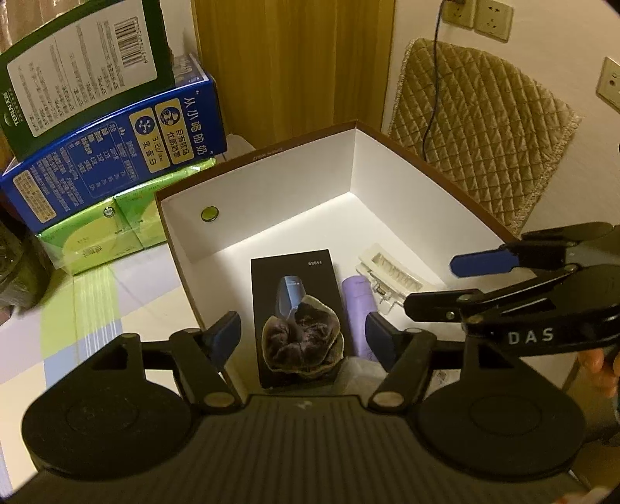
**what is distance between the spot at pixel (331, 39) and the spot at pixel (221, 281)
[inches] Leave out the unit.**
21.9

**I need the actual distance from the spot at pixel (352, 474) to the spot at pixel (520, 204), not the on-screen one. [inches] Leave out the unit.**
25.1

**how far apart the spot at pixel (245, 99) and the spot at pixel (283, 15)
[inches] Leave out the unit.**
7.5

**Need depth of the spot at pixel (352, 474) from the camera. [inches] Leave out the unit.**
1.5

